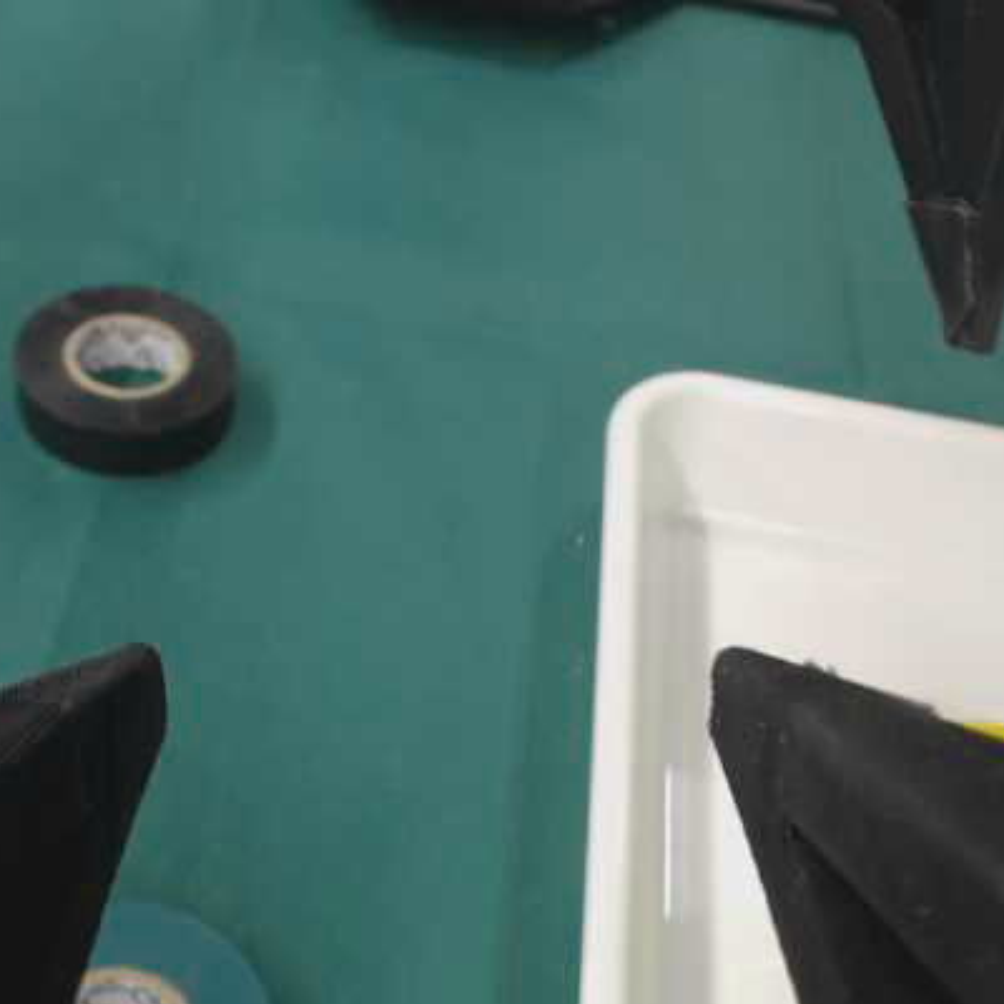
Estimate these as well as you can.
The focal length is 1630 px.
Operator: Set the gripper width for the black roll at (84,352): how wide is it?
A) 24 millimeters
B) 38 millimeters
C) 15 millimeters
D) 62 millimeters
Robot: D
